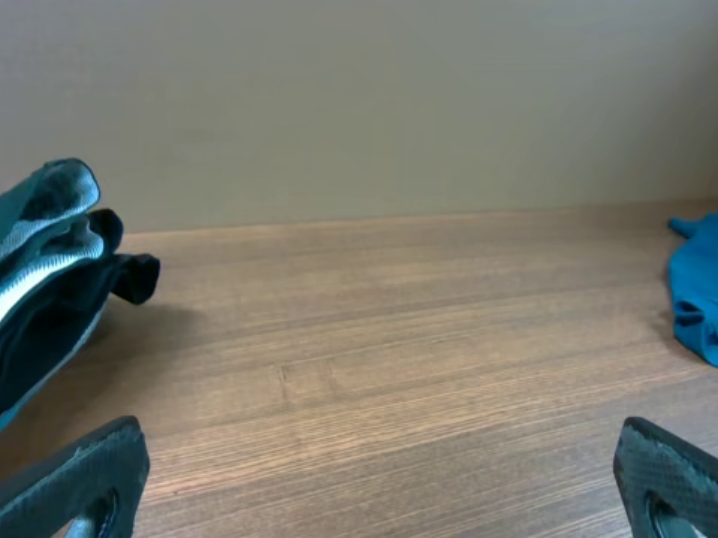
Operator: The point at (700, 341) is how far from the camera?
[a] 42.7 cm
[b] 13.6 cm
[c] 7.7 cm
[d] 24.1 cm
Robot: [a]
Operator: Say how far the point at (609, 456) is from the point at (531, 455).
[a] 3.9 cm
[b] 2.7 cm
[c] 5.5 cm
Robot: [c]
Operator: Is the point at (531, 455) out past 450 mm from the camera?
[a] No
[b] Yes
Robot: [a]
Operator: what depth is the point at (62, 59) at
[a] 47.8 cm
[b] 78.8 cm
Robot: [a]
